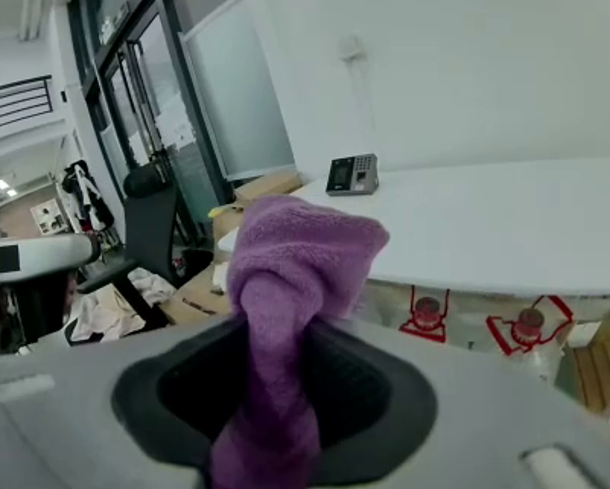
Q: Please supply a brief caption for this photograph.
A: Gripper holding a purple cloth indoors
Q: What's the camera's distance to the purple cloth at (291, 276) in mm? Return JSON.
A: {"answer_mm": 99}
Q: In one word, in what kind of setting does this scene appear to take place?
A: Office
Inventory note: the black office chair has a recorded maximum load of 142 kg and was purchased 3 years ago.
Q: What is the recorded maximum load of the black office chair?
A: The recorded maximum load of the black office chair is 142 kg.
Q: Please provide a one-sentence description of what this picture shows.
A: A gripper holds a bunched purple cloth in front of a white table with a small dark keypad device on it, while an office chair and glass doors are visible in the background.
